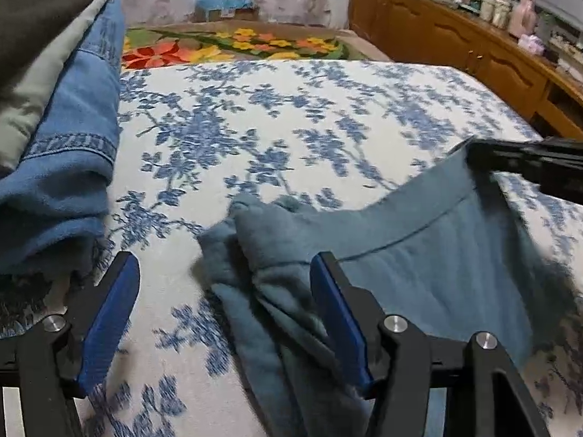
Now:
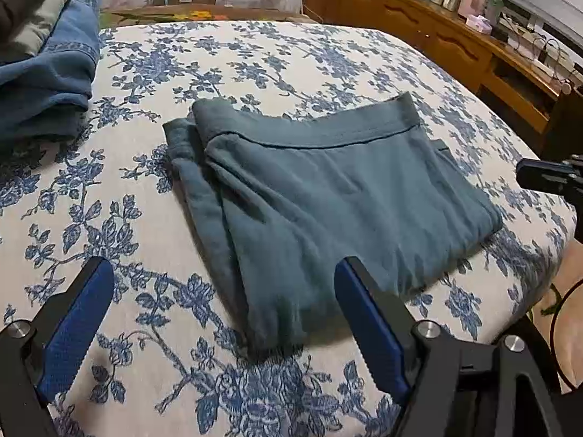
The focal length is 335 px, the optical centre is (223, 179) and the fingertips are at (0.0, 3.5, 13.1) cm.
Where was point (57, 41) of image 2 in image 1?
[52, 131]
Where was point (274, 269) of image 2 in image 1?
out of view
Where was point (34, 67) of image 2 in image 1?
[10, 198]
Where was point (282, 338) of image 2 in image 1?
out of view
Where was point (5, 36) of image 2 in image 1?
out of view
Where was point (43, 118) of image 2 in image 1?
[38, 257]
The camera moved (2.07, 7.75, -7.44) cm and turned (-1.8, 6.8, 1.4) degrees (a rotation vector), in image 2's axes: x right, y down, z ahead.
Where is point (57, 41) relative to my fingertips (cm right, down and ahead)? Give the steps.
Match in image 1: (52, 131)
Lens distortion: too large to triangulate
Estimated depth ≈ 21.5 cm
Right of the camera ≈ -12.5 cm
Down from the camera ≈ -10.5 cm
Offset = (right, down, depth) - fingertips = (-12.5, -10.5, 21.5) - (0.0, 3.5, 13.1) = (-12.5, -14.0, 8.4) cm
Would closing now pinch that exact spot? no
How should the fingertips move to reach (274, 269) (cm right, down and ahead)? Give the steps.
Match in image 1: out of view, so can't triangulate
Estimated depth ≈ 14.5 cm
Right of the camera ≈ 2.3 cm
Down from the camera ≈ 4.1 cm
Offset = (right, down, depth) - fingertips = (2.3, 4.1, 14.5) - (0.0, 3.5, 13.1) = (2.3, 0.6, 1.4) cm
Would closing now pinch that exact spot? maybe
